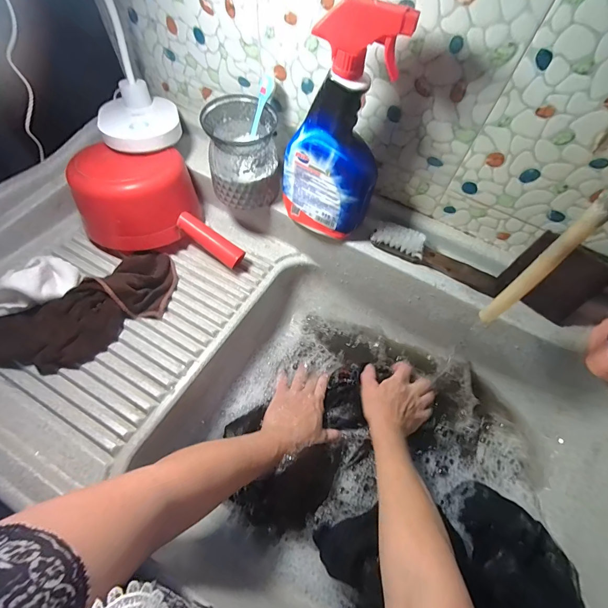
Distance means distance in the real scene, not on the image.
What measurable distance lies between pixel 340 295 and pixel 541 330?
0.311 m

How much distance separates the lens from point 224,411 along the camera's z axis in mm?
530

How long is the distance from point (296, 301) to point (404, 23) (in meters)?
0.422

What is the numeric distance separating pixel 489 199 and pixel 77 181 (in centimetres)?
54.9

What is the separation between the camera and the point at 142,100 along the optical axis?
542mm

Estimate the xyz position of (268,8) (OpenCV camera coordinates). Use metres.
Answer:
(-0.042, -0.348, 0.392)

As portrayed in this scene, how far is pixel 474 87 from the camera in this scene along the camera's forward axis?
35.2 cm

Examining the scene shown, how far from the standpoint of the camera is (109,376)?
16.90 inches

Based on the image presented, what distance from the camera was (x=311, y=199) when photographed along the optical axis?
0.474m

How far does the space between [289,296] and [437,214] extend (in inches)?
10.96

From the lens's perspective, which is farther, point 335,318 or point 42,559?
point 335,318

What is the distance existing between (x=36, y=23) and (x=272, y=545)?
0.735 m

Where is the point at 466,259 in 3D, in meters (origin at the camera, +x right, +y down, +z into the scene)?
(0.247, -0.068, 0.508)

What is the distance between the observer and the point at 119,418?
40.4 cm

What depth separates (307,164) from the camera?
1.420 feet

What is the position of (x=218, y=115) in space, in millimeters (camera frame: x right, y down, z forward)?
(-121, -266, 472)

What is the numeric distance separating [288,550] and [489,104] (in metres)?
0.599

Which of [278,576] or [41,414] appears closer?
[41,414]

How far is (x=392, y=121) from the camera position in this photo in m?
0.423

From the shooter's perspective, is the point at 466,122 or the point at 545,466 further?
the point at 545,466

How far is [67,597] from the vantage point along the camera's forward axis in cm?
20.4

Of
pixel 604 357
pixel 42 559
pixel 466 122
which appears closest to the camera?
pixel 42 559

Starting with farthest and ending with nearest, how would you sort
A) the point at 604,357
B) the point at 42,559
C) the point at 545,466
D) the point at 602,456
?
the point at 545,466
the point at 602,456
the point at 604,357
the point at 42,559
